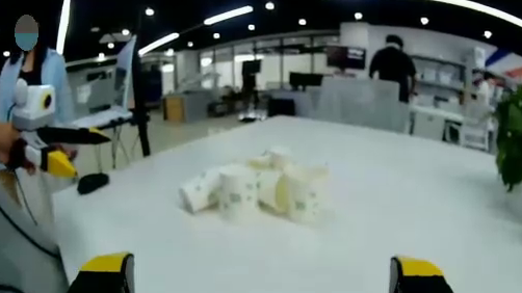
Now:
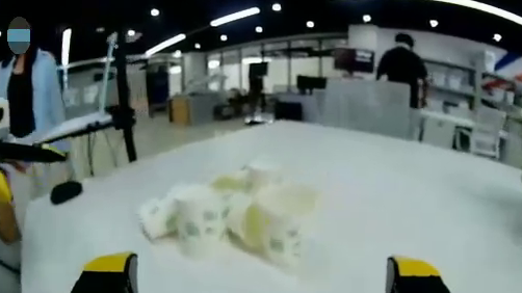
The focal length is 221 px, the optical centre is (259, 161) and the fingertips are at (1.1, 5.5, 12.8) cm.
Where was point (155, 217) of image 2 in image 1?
[199, 192]
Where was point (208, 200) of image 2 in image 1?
[246, 175]
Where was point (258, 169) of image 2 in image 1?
[279, 154]
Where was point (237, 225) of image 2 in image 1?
[268, 194]
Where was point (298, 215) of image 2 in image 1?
[316, 182]
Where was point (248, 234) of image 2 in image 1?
[276, 200]
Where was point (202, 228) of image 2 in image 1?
[244, 196]
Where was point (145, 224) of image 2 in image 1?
[189, 199]
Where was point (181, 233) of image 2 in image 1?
[223, 203]
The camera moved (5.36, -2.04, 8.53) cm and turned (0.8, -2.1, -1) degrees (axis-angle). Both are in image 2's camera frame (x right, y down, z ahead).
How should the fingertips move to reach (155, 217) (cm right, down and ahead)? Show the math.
Same point in image 1: (199, 192)
Lens distortion: too large to triangulate
Estimated depth ~ 26.9 cm
Right of the camera ~ -14.1 cm
Down from the camera ~ 7.7 cm
From the fingertips = (right, down, depth) - fingertips = (-14.1, 7.7, 26.9) - (1.1, 5.5, 12.8) = (-15.2, 2.2, 14.1) cm
Between the fingers? no
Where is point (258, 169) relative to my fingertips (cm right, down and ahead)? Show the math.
Same point in image 1: (279, 154)
Lens distortion: small
Without the rotation = (279, 154) rotated by (-0.8, 2.1, 1) degrees = (287, 157)
Parallax in x = 287 - 258 = 29 px
Pixels from centre = 287 - 259 = 28 px
Depth = (focal length * move right - pixels from centre * move ahead) / parallax = (221 * 5.36 - 28 * 8.53) / 29 = (1184.56 - 238.84) / 29 = 945.72 / 29 = 32.6 cm
Right of the camera = (x - centre x) * depth / focal length = (258 - 259) * 32.6 / 221 = -0.1 cm
Down from the camera = (y - centre y) * depth / focal length = (169 - 161) * 32.6 / 221 = 1.2 cm
From the fingertips = (right, down, depth) - fingertips = (-0.1, 1.2, 32.6) - (1.1, 5.5, 12.8) = (-1.2, -4.3, 19.8) cm
Between the fingers? no
